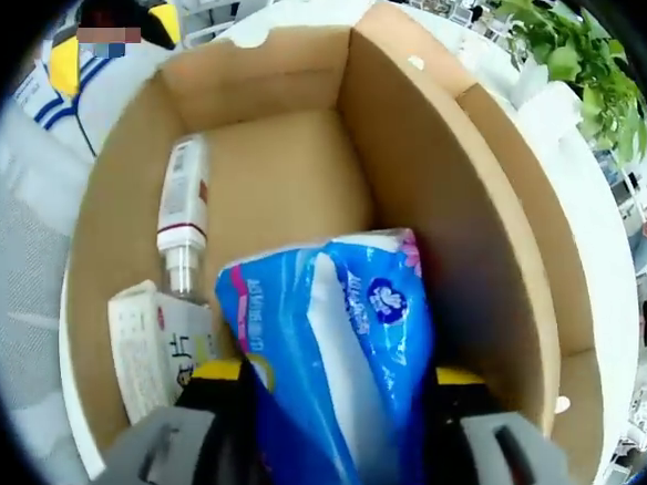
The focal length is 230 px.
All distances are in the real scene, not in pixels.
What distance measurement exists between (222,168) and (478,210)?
16.7 centimetres

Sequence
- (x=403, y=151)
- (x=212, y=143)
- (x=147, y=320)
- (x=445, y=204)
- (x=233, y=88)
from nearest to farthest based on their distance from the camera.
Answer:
(x=147, y=320)
(x=445, y=204)
(x=403, y=151)
(x=233, y=88)
(x=212, y=143)

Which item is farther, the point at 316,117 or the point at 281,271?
the point at 316,117

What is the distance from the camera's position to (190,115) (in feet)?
0.506

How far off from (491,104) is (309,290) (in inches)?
9.83

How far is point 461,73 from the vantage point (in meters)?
0.163

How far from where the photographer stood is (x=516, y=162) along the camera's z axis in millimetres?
151

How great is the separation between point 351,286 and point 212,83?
0.179 m

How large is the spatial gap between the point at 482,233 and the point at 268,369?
0.290 feet

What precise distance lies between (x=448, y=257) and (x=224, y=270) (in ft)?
0.311

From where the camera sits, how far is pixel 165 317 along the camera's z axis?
2.92 inches

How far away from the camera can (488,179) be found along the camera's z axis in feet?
0.219

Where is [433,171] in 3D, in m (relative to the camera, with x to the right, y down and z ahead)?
(0.047, -0.032, 0.090)

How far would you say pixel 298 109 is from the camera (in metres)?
0.186

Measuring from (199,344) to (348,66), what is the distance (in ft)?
0.689

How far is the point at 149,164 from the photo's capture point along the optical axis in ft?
0.368

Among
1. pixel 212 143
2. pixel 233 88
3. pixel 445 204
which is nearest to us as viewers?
pixel 445 204

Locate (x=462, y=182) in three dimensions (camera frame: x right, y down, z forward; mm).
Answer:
(52, -23, 74)

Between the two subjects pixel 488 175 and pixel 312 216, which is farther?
pixel 312 216

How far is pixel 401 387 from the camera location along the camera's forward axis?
65mm

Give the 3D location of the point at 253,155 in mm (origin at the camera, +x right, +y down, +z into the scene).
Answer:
(-55, -68, 167)

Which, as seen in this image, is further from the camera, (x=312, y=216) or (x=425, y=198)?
(x=312, y=216)

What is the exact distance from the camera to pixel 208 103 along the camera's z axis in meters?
0.152
